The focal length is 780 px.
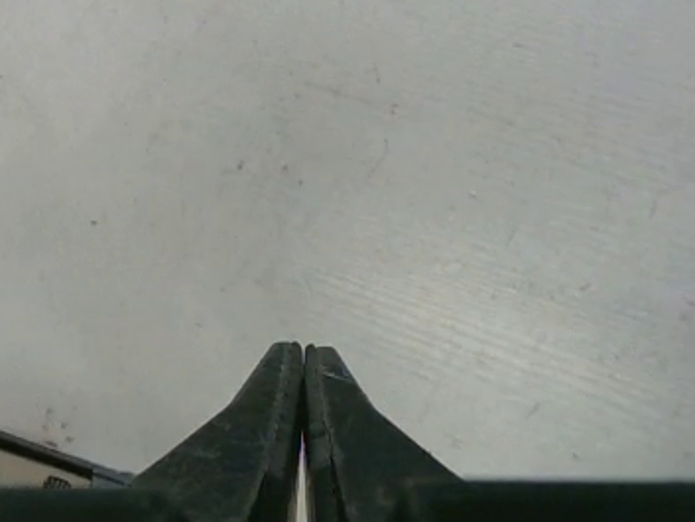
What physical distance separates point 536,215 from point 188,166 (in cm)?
17.0

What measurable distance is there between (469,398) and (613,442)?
2.13 inches

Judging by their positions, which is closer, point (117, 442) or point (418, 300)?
point (418, 300)

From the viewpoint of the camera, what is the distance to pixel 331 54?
367 mm

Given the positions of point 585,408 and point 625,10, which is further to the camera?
point 625,10

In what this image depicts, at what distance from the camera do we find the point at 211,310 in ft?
1.16

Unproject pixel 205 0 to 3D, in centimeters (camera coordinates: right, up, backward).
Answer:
(-7.4, 13.6, -40.2)

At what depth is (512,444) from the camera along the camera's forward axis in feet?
0.96

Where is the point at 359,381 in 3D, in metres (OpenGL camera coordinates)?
(0.005, -0.049, -0.321)

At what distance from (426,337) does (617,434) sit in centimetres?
8.0

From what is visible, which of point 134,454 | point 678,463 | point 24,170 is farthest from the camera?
point 24,170

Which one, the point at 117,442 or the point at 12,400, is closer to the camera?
the point at 117,442

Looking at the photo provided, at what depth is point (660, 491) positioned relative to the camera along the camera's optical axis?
0.03 metres

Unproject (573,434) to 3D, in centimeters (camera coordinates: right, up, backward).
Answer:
(8.3, -6.4, -28.7)

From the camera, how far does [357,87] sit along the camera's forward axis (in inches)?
14.06

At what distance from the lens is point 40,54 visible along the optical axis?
0.43m

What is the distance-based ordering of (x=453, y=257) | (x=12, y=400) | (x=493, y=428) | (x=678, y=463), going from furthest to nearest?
(x=12, y=400), (x=453, y=257), (x=493, y=428), (x=678, y=463)

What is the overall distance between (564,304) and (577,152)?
0.06 metres

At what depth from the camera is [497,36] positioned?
1.114 ft

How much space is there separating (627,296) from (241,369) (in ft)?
0.53

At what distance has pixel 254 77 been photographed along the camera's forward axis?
378mm

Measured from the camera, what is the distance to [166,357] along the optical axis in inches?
13.98

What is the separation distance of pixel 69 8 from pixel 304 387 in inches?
15.00
